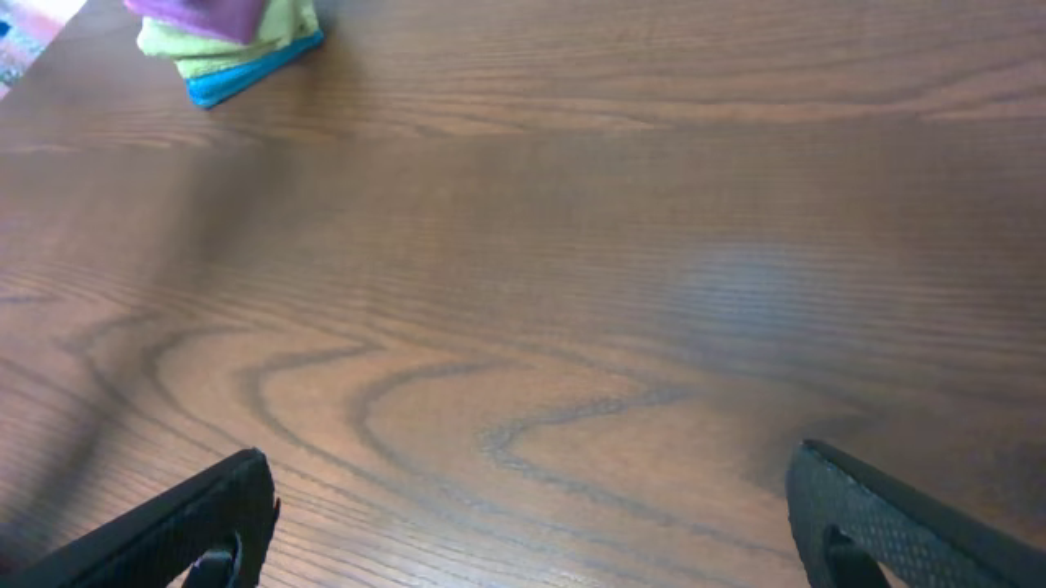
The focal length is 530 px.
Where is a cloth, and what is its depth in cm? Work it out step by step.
Pixel: (226, 82)
Endpoints: (189, 96), (298, 55)
Span in pixels = √((298 − 189)² + (96 − 55)²) = 116 px
Physical span ≈ 11.7 cm
Depth = focal length × physical span / span in pixels = 530 × 11.7 / 116 = 53.5 cm
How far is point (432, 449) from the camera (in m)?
0.303
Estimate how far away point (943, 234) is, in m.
0.268
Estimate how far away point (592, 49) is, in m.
0.413
